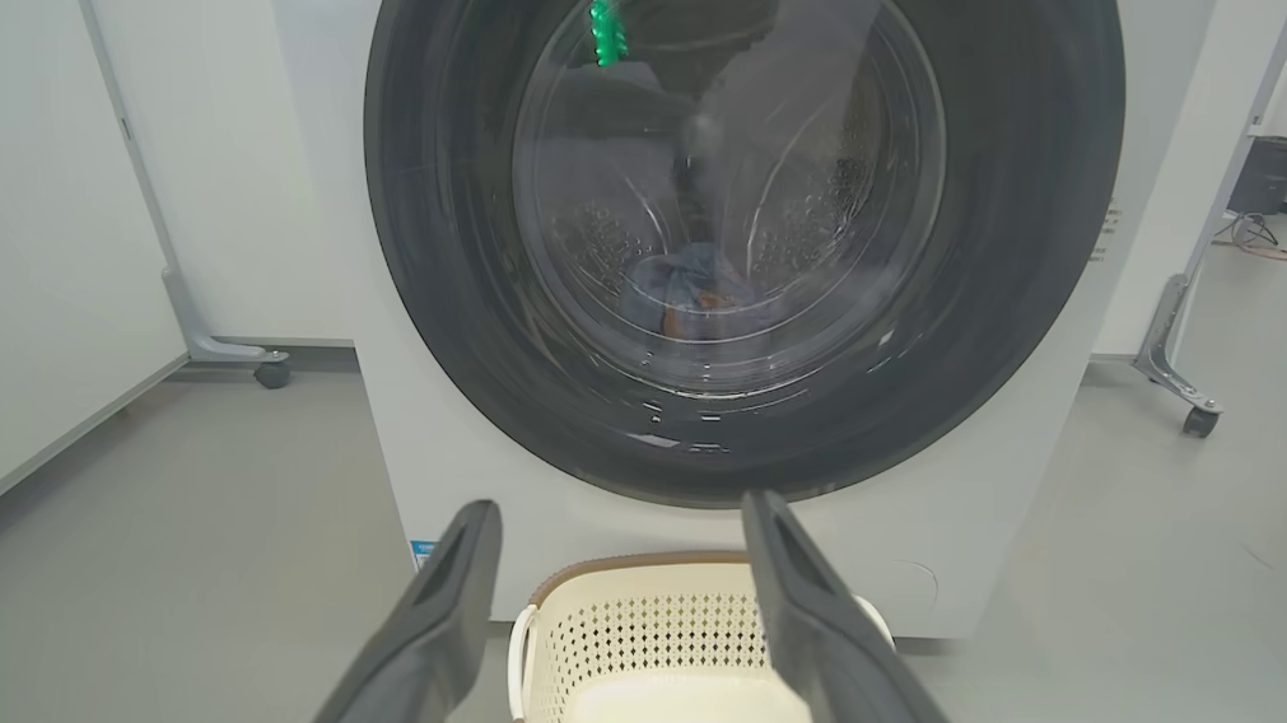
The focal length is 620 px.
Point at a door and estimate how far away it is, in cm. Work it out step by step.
Pixel: (1015, 270)
Edges: (377, 230), (1097, 230)
Size in the image = 1097 - 377 = 720 px
Physical size ≈ 46.5 cm
Depth = focal length · physical size / size in the image = 620 · 46.5 / 720 = 40.0 cm
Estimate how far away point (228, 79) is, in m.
0.894
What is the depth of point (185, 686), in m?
0.543
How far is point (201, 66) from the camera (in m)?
0.887
